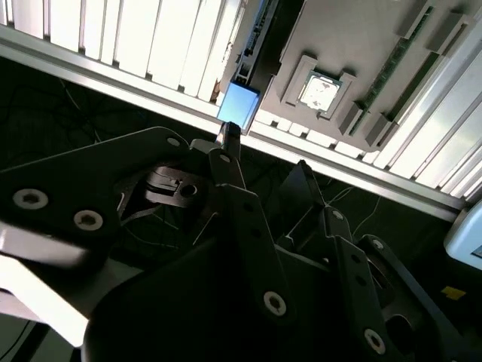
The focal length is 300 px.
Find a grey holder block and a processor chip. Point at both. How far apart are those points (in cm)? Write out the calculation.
Grey holder block: at (347, 120), depth ≈ 33.5 cm
Processor chip: at (320, 90), depth ≈ 32.1 cm
Gap in the image plane ≈ 4.5 cm
Depth gap = 33.5 - 32.1 = 1.4 cm
Distance = √(gap in the image plane² + depth gap²) = √(4.5² + 1.4²) = 4.7 cm
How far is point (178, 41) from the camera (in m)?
0.324
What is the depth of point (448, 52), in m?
0.281
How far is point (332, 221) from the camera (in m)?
0.118
